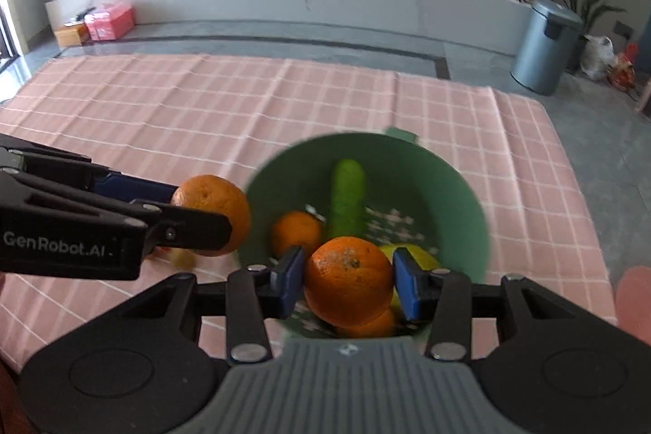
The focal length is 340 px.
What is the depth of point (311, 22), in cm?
158.2
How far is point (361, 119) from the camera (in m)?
0.442
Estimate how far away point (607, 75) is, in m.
1.514
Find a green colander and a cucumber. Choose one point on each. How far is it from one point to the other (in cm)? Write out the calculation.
Green colander: pixel (419, 200), depth ≈ 31.2 cm
Cucumber: pixel (346, 219), depth ≈ 27.1 cm
Difference across the image ≈ 6.8 cm
Depth difference = 31.2 − 27.1 = 4.1 cm
Distance = √(difference across the image² + depth difference²) = √(6.8² + 4.1²) = 7.9 cm
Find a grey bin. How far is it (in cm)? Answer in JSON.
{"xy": [555, 26], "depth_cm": 107.4}
